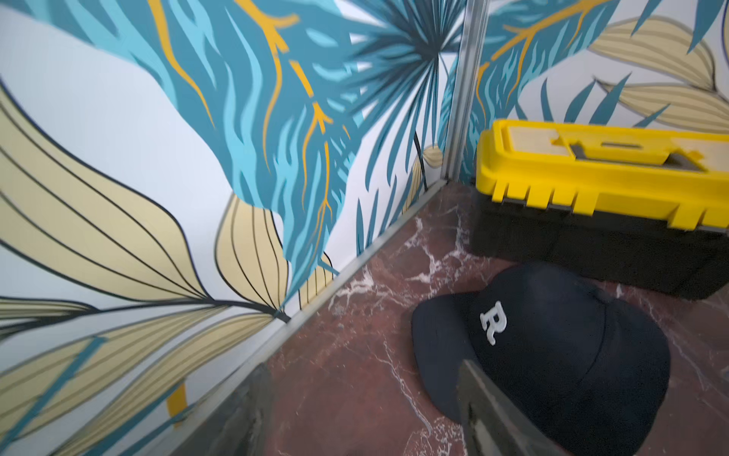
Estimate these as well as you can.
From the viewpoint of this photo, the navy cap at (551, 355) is 9.6 inches away.
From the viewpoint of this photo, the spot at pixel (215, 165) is 9.6 inches away.
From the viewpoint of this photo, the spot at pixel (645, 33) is 15.2 inches away.
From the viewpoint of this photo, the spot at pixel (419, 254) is 18.5 inches away.
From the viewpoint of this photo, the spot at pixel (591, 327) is 9.5 inches away.
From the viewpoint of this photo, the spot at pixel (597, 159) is 13.4 inches away.
